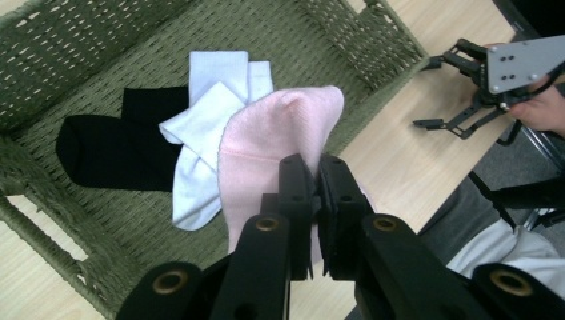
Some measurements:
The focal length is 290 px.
1. The black sock located at [113, 151] and pixel [336, 299]: which of them is farther from the lens? Reply in plain English.
Farther: pixel [336, 299]
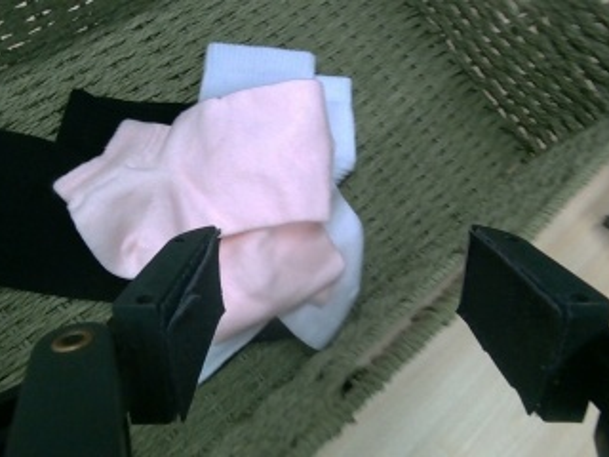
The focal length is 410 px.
2. The white sock located at [337, 115] and the pink sock located at [233, 172]: which of them is farther from the lens? Reply in plain English.
Farther: the white sock
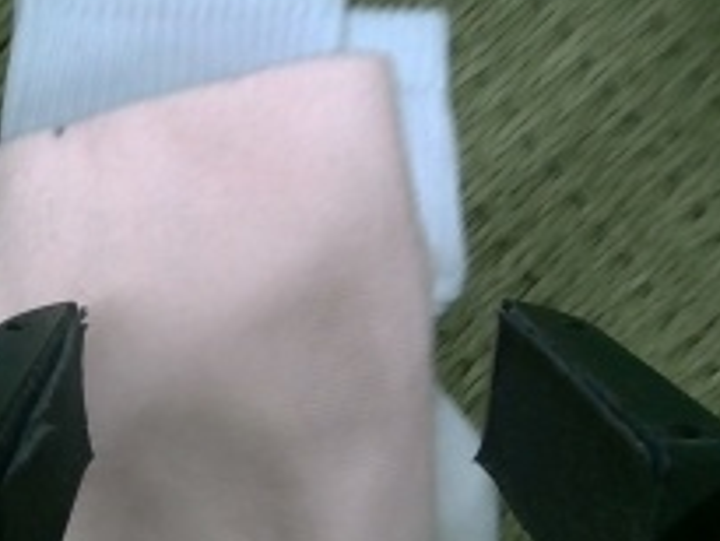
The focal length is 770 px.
3. Pixel [560, 212] and the pink sock located at [173, 363]: which of them is farther from the lens? Reply in plain English.
Farther: pixel [560, 212]
